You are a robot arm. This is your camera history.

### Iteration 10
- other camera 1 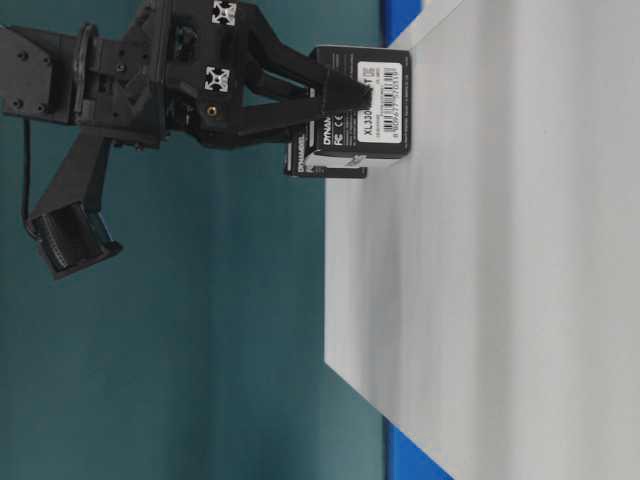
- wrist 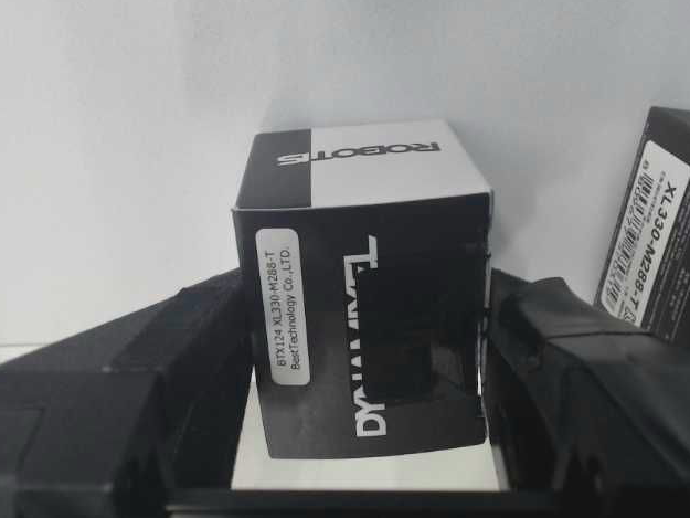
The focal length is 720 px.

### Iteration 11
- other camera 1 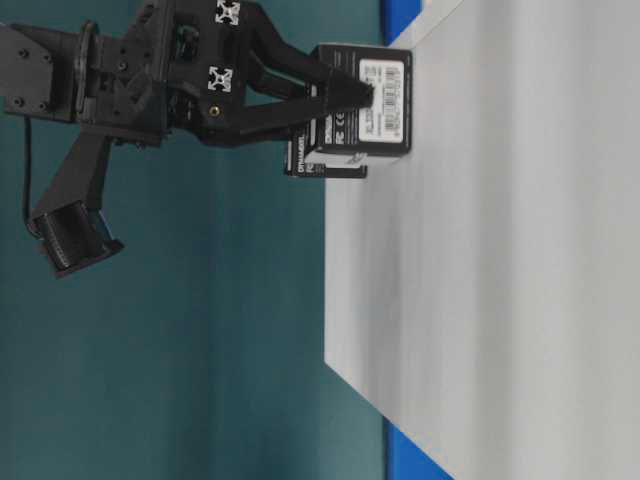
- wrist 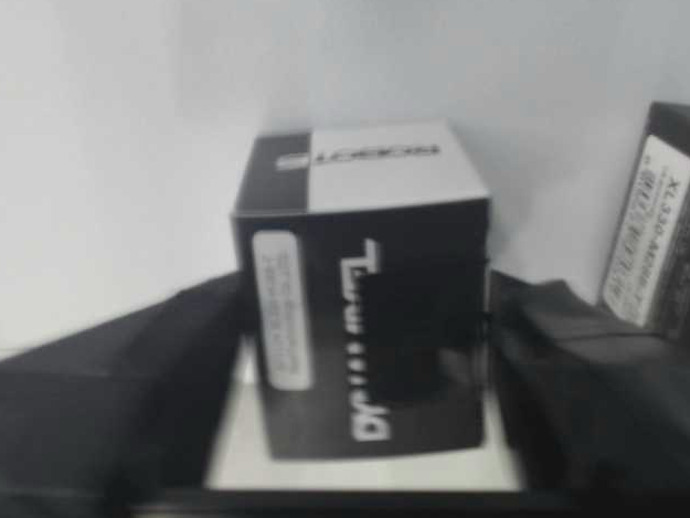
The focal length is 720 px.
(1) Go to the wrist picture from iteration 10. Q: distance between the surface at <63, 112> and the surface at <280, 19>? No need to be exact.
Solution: Roughly 6 cm
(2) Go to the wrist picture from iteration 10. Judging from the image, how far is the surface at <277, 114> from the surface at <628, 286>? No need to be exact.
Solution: Roughly 10 cm
